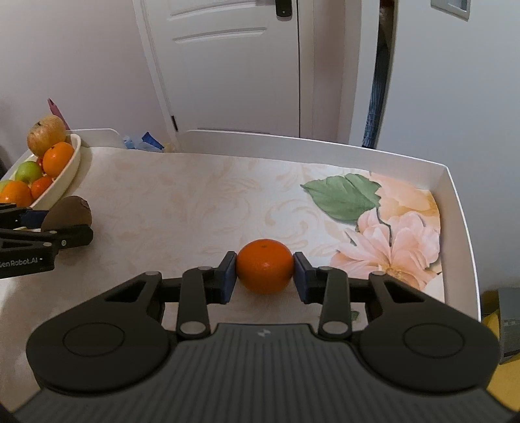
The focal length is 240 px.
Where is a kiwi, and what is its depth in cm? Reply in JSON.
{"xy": [67, 213], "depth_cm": 17.1}
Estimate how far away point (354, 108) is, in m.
0.243
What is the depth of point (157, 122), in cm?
129.4
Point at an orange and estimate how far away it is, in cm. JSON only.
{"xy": [265, 265], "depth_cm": 12.2}
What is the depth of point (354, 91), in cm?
23.8
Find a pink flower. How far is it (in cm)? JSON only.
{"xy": [396, 241], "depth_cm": 17.2}
